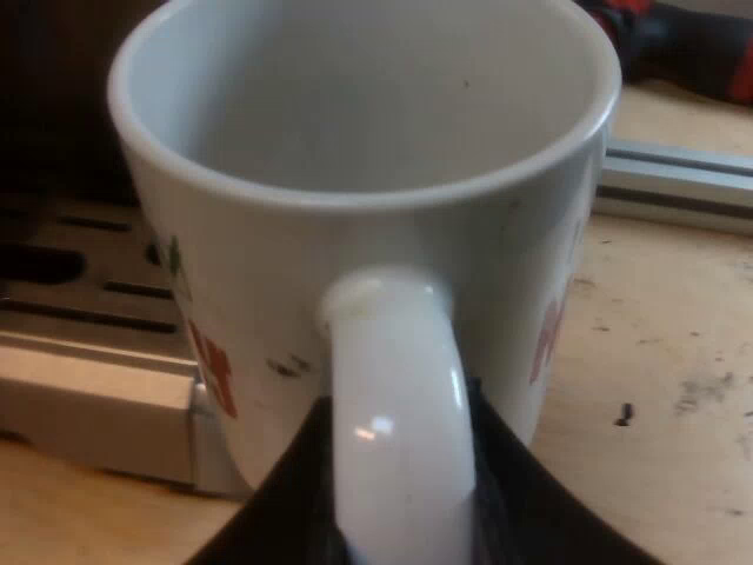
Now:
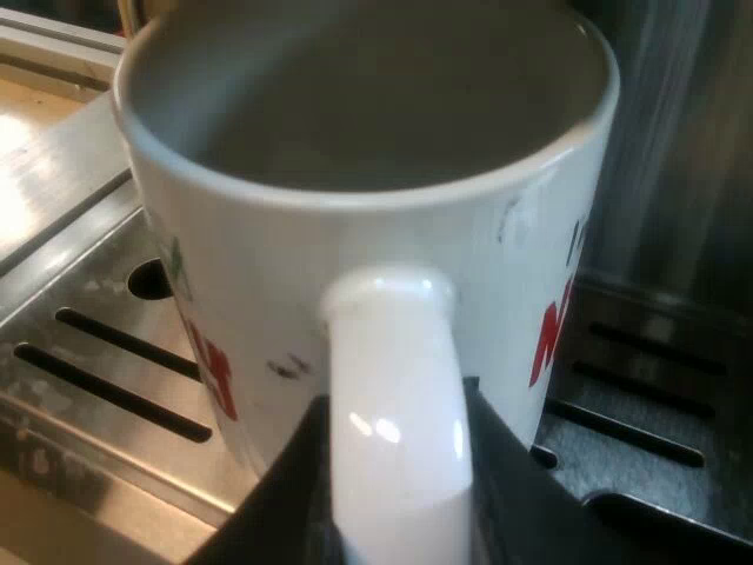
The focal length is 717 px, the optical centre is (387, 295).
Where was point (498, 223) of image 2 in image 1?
moved
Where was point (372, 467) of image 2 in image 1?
moved
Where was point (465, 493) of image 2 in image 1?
moved
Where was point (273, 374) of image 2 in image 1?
moved
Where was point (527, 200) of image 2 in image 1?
moved
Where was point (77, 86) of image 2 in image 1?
out of view
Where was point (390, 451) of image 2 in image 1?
moved
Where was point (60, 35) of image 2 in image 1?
out of view
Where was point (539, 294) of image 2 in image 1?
moved
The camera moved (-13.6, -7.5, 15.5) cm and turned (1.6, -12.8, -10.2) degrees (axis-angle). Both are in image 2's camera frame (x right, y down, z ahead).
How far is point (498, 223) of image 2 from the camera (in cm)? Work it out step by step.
Match in image 1: it moved, so can't triangulate
Estimated depth ≈ 10.7 cm
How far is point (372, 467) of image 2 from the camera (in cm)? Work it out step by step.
Match in image 1: it moved, so can't triangulate
Estimated depth ≈ 8.5 cm
